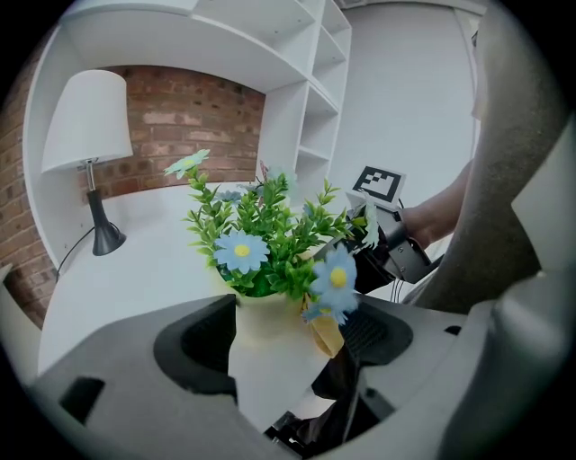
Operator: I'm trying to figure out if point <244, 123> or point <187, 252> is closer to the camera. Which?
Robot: It looks like point <187, 252> is nearer.
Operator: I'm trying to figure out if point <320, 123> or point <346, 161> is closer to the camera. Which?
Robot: It looks like point <320, 123> is nearer.
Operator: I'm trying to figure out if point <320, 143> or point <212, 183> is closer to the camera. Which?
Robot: It looks like point <212, 183> is nearer.
